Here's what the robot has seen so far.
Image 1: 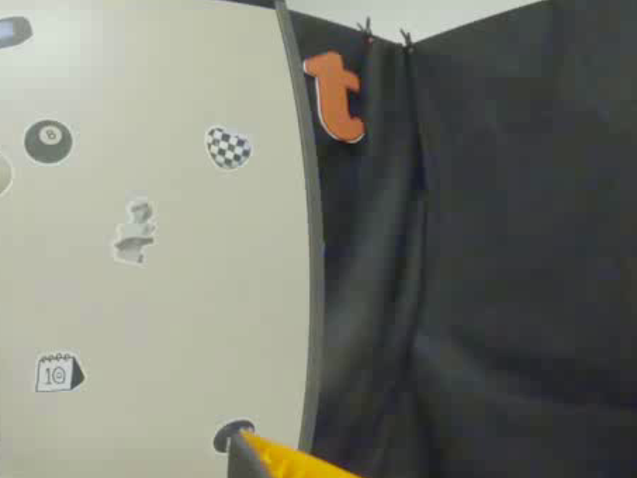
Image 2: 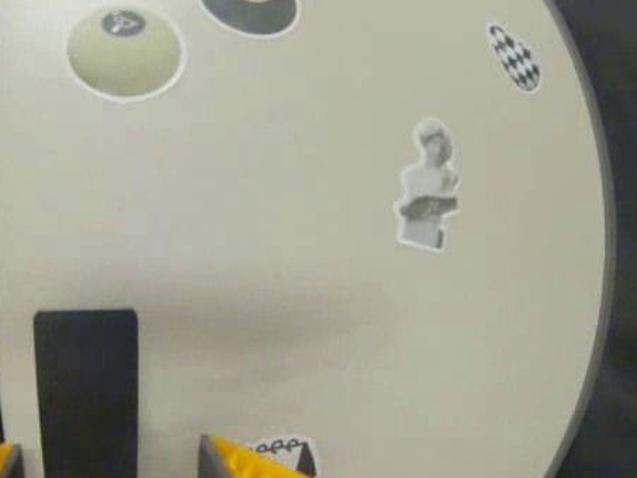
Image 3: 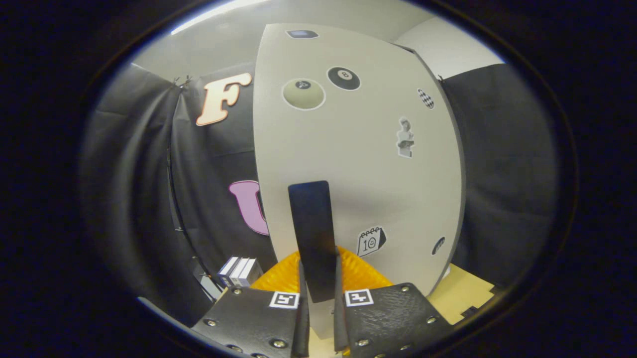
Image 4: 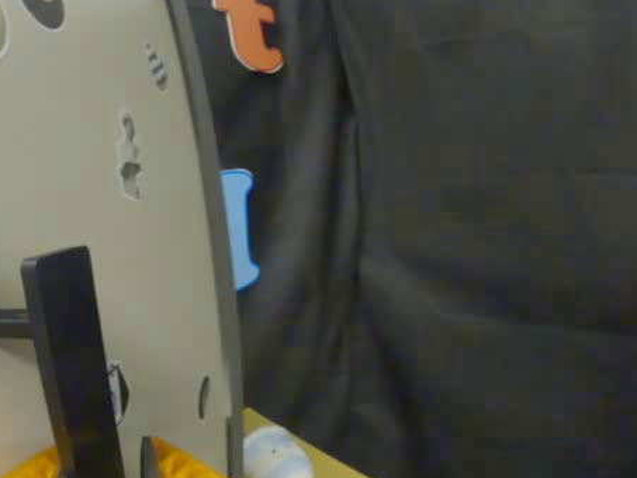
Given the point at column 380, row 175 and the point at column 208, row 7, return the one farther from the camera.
point at column 380, row 175
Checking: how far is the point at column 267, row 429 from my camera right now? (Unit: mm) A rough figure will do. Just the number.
928
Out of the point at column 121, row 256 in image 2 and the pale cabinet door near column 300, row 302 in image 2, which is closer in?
point at column 121, row 256 in image 2
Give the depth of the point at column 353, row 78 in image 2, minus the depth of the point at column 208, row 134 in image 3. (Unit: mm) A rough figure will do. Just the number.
-424
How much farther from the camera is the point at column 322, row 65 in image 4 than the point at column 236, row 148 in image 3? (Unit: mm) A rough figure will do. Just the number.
605
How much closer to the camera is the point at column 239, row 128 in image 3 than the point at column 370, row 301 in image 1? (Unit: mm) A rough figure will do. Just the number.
467
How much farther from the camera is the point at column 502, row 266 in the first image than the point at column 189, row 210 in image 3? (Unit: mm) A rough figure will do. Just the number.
543
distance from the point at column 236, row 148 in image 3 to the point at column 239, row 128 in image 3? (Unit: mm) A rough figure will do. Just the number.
111
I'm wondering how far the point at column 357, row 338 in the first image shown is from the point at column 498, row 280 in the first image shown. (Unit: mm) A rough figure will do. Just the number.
402
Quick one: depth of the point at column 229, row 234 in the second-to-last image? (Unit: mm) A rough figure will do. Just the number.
630
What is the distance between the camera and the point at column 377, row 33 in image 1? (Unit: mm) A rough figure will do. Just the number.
1529
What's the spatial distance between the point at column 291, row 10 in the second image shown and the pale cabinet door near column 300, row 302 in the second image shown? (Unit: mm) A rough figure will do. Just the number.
122
